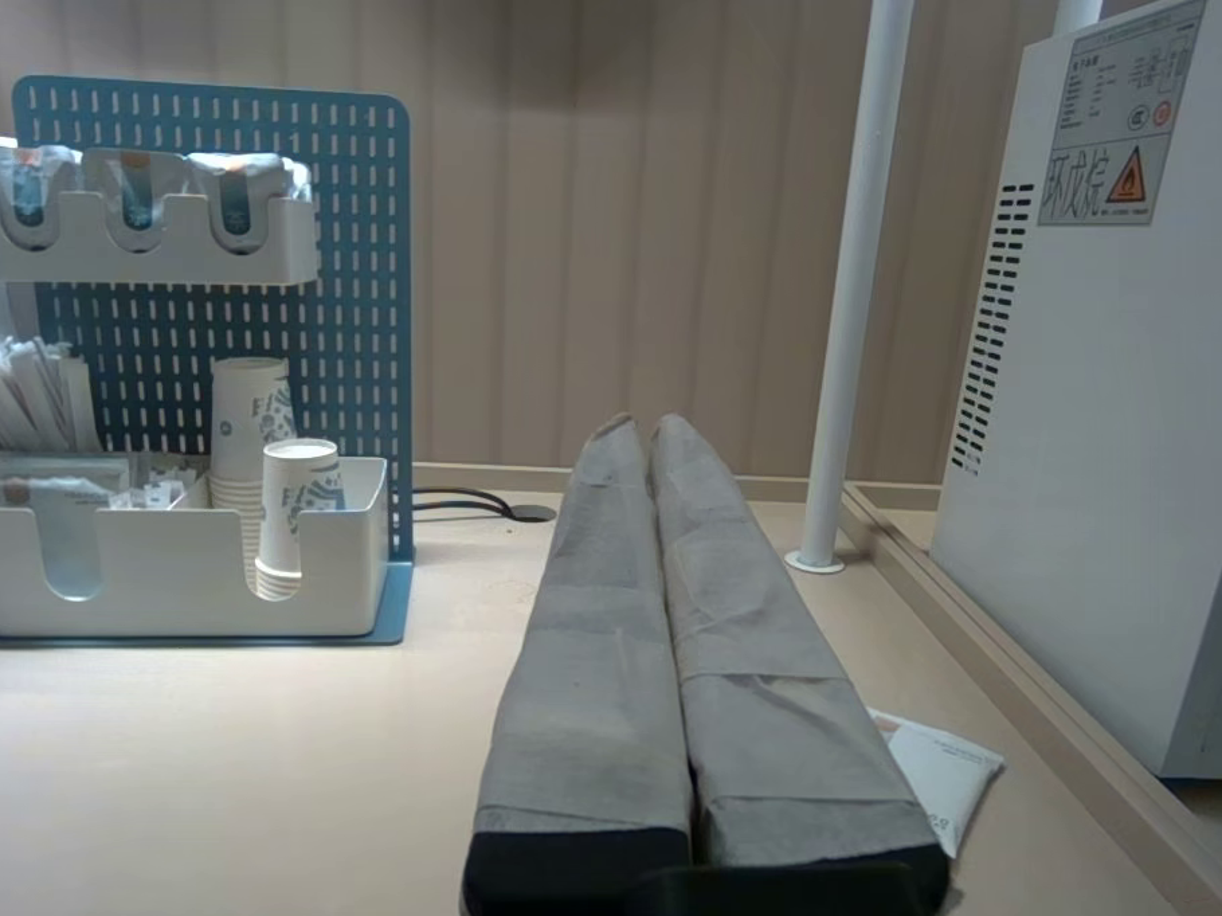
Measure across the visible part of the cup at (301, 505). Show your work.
True size ≈ 5.6 cm
Edges: (262, 504), (344, 508)
Size in pixels = √((344 − 262)² + (508 − 504)²) = 82 px
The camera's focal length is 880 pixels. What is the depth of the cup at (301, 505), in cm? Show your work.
Depth = focal length × true size / size in pixels = 880 × 5.6 / 82 = 60.1 cm
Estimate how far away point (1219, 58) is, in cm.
48.8
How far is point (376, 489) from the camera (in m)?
0.673
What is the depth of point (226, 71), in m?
0.885
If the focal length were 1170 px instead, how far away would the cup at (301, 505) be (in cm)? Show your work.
Depth = focal length × true size / size in pixels = 1170 × 5.6 / 82 = 79.9 cm
